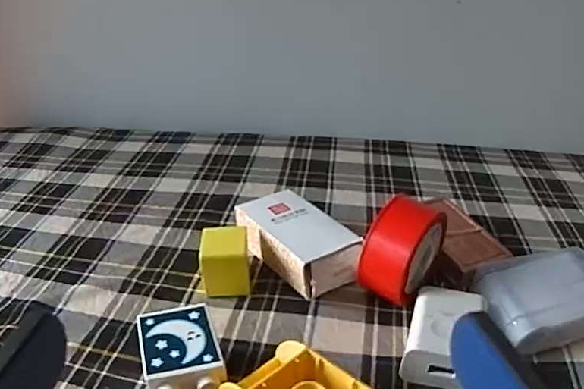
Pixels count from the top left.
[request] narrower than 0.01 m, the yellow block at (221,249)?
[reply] no
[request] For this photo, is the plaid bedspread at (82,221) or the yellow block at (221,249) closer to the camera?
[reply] yellow block
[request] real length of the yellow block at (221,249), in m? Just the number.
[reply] 0.038
